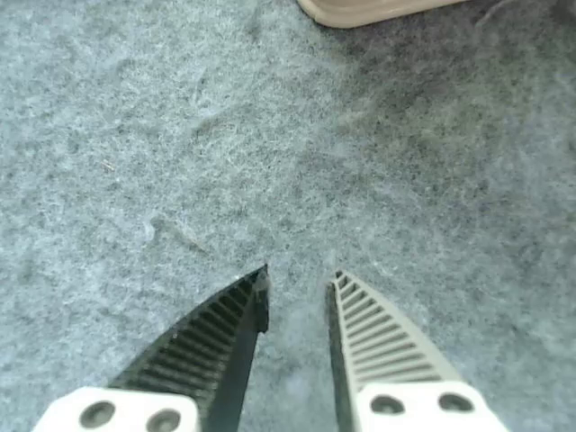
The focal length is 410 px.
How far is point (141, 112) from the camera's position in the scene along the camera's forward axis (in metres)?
0.150

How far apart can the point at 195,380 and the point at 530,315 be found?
105 millimetres

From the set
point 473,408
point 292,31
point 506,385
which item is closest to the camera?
point 473,408

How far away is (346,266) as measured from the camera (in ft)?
0.444

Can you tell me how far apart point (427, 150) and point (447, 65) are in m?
0.030

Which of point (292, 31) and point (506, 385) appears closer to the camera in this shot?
point (506, 385)

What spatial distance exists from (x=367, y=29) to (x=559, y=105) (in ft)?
0.224

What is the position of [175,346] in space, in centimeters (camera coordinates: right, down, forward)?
(-2.5, 3.0, 9.2)

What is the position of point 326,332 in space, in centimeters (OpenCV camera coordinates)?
(1.3, 3.8, 13.4)

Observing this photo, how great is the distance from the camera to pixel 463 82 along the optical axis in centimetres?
13.7

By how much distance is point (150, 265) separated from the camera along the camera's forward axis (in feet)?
0.472

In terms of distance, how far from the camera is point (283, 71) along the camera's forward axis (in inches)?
5.72

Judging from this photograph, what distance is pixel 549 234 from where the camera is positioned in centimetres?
12.9

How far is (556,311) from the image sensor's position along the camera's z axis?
12.7 cm

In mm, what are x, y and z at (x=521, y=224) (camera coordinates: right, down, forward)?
(75, 3, 130)

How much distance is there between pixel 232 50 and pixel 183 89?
2.3cm

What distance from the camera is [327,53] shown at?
0.144 meters

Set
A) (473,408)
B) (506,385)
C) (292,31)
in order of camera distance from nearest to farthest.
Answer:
1. (473,408)
2. (506,385)
3. (292,31)

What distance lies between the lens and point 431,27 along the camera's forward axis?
14.1 centimetres

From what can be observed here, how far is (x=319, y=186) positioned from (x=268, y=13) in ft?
0.219

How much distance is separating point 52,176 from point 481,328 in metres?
0.159

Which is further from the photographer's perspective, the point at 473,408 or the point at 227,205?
the point at 227,205

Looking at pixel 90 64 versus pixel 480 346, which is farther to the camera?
pixel 90 64
